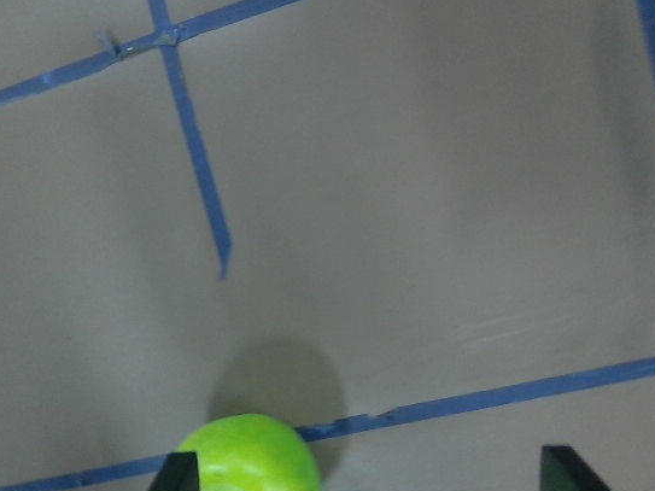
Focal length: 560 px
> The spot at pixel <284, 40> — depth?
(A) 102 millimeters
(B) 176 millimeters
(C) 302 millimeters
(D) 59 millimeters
C
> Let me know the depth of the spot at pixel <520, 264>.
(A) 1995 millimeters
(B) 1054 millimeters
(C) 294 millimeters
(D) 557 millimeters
C
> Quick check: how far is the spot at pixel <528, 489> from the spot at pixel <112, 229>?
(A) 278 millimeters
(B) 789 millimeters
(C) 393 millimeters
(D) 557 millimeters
A
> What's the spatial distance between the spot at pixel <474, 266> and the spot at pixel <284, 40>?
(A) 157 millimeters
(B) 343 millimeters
A
